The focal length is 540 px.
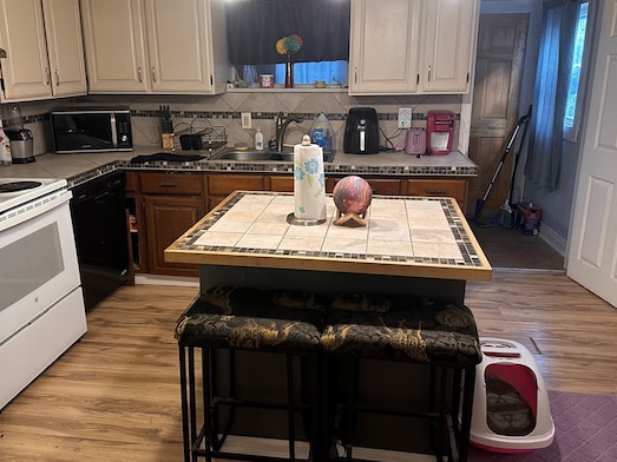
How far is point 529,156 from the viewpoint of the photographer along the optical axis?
5.20 meters

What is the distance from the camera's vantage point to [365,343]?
1.64 m

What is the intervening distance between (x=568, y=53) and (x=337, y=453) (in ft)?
12.6

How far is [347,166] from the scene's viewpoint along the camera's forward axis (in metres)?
3.38

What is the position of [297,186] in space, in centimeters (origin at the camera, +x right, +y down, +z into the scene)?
(-4, -16, 196)

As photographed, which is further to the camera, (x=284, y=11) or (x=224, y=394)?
(x=284, y=11)

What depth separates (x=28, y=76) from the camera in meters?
3.15

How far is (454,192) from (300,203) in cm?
170

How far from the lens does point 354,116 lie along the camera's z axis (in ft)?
12.1

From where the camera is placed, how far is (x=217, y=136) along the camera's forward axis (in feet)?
13.4

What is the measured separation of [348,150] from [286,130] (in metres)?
0.55

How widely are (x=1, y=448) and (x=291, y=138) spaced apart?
2.70 metres

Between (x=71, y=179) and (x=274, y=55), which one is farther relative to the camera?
(x=274, y=55)

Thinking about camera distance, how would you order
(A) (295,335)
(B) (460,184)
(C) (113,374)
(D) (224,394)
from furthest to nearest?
(B) (460,184) > (C) (113,374) > (D) (224,394) > (A) (295,335)

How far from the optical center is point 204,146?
13.1 feet

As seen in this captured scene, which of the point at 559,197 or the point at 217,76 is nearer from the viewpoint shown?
the point at 217,76

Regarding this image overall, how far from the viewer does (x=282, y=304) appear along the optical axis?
72.4 inches

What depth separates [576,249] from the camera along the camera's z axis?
12.7 feet

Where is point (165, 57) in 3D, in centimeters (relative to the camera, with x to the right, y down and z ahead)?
(-99, -121, 365)

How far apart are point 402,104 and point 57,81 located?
2375 millimetres

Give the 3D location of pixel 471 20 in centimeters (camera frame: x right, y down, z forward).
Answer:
(104, -135, 345)

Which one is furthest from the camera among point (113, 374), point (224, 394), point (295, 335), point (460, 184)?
point (460, 184)

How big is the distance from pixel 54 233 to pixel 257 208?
1.18 meters
